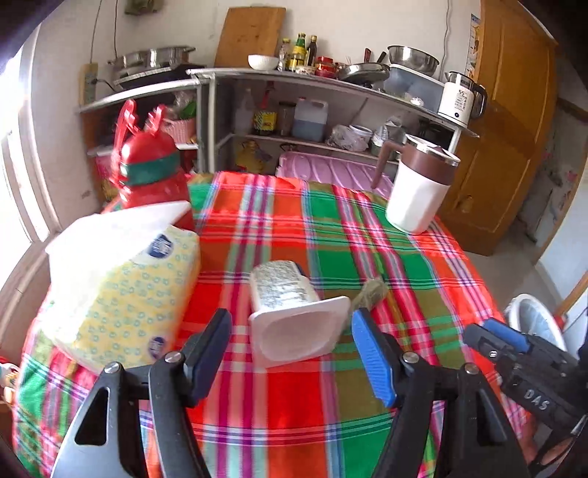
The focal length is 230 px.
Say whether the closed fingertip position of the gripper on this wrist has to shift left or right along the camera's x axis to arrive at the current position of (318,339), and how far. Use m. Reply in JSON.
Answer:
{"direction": "right", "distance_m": 0.019}

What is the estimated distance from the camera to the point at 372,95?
65.1 cm

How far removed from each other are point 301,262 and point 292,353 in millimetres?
107

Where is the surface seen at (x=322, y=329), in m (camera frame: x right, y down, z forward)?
(0.021, 0.050, 0.142)

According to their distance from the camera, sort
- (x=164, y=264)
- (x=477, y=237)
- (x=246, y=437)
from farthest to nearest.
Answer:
(x=477, y=237) > (x=164, y=264) > (x=246, y=437)

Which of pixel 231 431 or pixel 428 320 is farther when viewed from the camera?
pixel 428 320

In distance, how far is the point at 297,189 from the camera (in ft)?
1.097

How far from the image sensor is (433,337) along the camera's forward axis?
179 millimetres

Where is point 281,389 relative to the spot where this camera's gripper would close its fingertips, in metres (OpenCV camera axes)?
(-0.006, 0.062, 0.009)

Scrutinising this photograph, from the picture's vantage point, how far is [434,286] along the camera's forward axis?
0.232 metres

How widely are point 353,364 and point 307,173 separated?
80.3cm

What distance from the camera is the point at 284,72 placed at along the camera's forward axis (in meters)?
0.570

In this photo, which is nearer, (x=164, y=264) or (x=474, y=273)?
(x=164, y=264)

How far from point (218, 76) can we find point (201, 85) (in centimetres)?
6.8

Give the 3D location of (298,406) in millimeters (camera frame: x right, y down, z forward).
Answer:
(5, 107, 132)

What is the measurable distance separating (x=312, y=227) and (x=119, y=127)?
0.799 feet

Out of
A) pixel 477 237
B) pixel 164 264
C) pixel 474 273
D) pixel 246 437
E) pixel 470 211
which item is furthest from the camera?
pixel 477 237

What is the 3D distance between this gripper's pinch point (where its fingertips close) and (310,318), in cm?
1.3

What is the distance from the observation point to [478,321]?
19.5 centimetres

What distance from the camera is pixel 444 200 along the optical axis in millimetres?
999

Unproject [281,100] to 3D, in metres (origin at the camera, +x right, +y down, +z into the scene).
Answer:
(-0.044, -0.743, 0.924)

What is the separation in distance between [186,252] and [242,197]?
16.0 cm

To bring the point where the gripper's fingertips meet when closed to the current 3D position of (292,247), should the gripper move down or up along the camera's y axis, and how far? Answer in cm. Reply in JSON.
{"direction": "up", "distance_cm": 4.1}

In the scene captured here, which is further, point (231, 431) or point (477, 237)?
point (477, 237)

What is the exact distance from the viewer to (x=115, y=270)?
12.1cm

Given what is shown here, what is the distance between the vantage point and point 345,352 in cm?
16.6
